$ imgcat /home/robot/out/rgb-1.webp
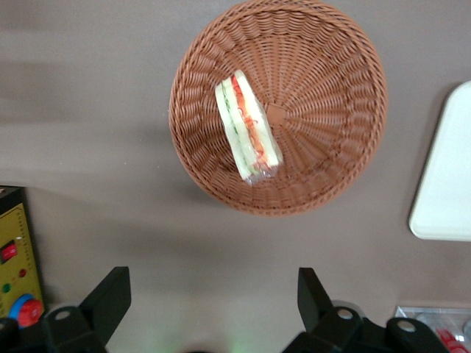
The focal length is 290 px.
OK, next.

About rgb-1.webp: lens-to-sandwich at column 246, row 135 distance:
14 in
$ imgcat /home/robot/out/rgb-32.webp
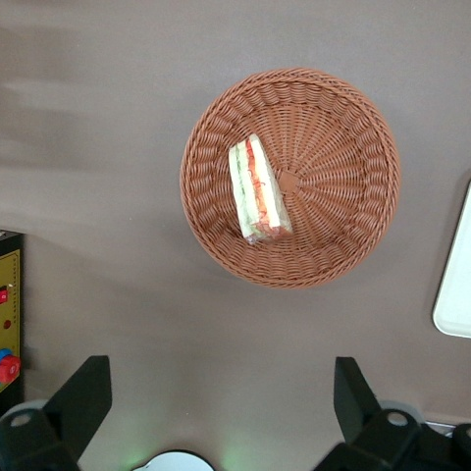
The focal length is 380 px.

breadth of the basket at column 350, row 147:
11 in
